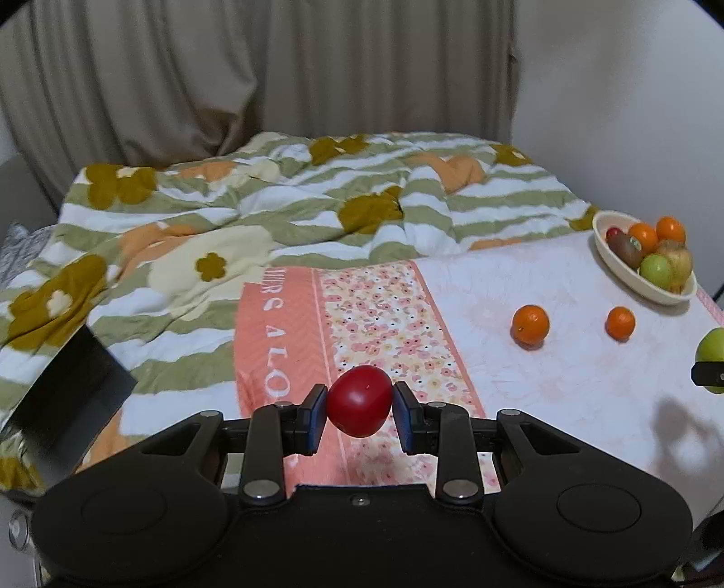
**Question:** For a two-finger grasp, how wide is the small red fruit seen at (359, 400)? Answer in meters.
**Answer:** Maybe 0.027 meters.

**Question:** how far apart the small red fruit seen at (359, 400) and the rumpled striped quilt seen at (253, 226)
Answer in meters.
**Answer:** Estimated: 0.649 meters.

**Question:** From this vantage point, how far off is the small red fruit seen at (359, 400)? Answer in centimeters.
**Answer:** It's about 13.6 centimeters away.

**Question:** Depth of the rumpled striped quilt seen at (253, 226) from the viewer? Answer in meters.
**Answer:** Estimated at 0.695 meters.

